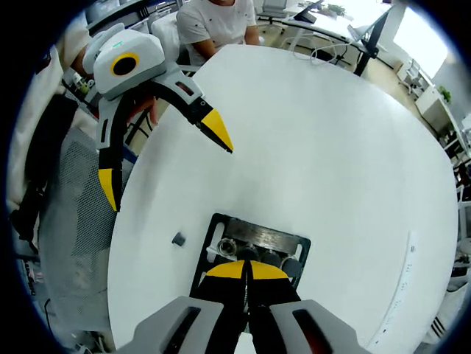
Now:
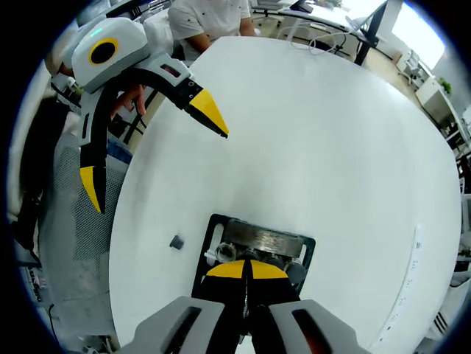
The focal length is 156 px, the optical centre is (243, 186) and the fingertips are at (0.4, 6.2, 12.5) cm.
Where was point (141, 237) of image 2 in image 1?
[144, 234]
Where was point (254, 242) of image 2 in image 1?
[253, 238]
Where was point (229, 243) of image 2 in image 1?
[230, 238]
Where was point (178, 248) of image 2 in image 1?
[180, 245]
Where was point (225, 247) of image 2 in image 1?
[226, 242]
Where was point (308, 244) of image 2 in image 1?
[304, 244]
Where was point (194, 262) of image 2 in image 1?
[195, 257]
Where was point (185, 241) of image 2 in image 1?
[187, 237]
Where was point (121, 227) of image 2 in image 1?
[124, 225]
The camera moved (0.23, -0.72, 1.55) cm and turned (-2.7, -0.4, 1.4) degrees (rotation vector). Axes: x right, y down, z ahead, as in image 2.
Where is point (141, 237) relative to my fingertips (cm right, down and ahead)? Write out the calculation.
Match in image 1: (144, 234)
Lens distortion: too large to triangulate
Estimated depth ≈ 19.3 cm
Right of the camera ≈ -15.6 cm
Down from the camera ≈ 7.8 cm
Offset = (right, down, depth) − fingertips = (-15.6, 7.8, 19.3) − (0.4, 6.2, 12.5) = (-16.0, 1.6, 6.8) cm
If I closed now, would that point be between the fingertips? no
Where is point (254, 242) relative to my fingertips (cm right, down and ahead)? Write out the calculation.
Match in image 1: (253, 238)
Lens distortion: small
With the camera's turn undone = (253, 238) rotated by (2.7, 0.4, -1.4) degrees = (255, 230)
Parallax in y = 230 − 242 = -12 px
Pixels from centre = 230 − 186 = 44 px
Depth = (focal length × move down − pixels from centre × move ahead) ÷ parallax = (156 × (-0.72) − 44 × 1.55) ÷ (-12) = (-112.32 − 68.2) ÷ (-12) = -180.52 ÷ (-12) = 15.0 cm
Right of the camera ≈ 1.1 cm
Down from the camera ≈ 5.6 cm
Offset = (right, down, depth) − fingertips = (1.1, 5.6, 15.0) − (0.4, 6.2, 12.5) = (0.7, -0.6, 2.5) cm
If I closed now, would that point be between the fingertips? no
